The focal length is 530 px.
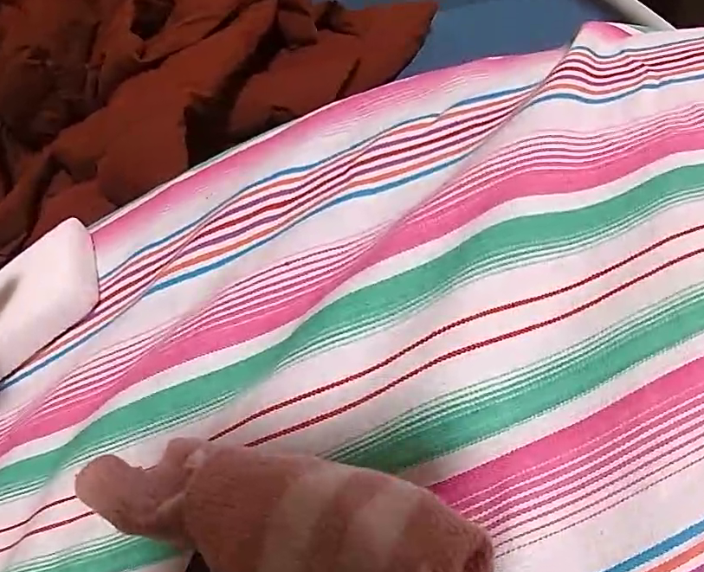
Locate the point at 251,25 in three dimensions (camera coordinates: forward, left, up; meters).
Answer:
(0.450, 0.088, 0.248)

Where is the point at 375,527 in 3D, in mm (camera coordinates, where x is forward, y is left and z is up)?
(87, -4, -42)

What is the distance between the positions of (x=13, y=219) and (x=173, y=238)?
432 millimetres

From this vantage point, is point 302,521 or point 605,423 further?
point 605,423

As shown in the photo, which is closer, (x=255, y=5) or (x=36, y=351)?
(x=36, y=351)

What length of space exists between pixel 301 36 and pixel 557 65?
0.35 m

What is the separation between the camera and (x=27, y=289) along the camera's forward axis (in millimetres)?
208

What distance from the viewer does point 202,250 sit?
0.20 metres

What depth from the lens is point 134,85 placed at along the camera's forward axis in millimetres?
433

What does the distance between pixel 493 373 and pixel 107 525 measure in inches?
5.05

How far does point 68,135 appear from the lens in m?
0.53

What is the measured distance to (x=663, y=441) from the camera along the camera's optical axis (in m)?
0.12

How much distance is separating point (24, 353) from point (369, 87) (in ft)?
1.38

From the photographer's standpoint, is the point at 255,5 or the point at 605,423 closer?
the point at 605,423

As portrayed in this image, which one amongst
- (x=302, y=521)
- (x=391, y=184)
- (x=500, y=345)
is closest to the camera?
(x=302, y=521)

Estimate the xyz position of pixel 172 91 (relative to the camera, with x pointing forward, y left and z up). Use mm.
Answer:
(390, 137, 161)

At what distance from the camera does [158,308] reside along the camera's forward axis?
191 millimetres

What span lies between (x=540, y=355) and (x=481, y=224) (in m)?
0.04

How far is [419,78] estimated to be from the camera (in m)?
0.23

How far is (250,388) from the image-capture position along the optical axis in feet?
0.52

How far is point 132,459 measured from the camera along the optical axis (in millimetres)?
158

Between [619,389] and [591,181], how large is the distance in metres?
0.07

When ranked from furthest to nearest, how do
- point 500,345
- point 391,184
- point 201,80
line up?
point 201,80, point 391,184, point 500,345
